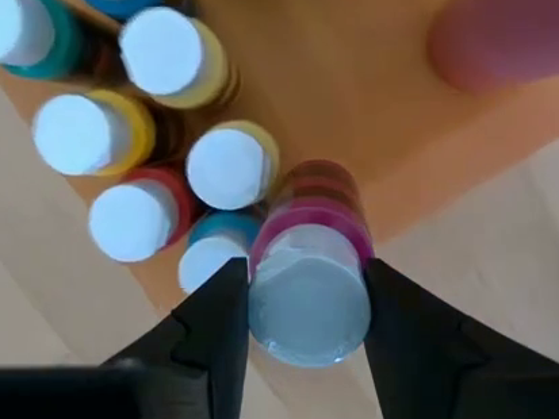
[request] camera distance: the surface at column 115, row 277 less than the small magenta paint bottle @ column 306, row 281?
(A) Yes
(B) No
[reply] B
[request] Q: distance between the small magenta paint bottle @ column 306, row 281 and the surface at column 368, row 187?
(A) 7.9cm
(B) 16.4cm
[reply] B
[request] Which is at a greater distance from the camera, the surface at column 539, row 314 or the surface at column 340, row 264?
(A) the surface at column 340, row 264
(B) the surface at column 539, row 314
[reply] B
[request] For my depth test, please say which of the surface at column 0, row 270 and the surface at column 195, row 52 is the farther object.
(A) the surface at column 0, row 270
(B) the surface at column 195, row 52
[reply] A
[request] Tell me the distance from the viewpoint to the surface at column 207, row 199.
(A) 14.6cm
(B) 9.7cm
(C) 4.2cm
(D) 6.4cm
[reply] A
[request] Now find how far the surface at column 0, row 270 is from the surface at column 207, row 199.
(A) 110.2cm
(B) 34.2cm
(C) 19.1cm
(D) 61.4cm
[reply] C
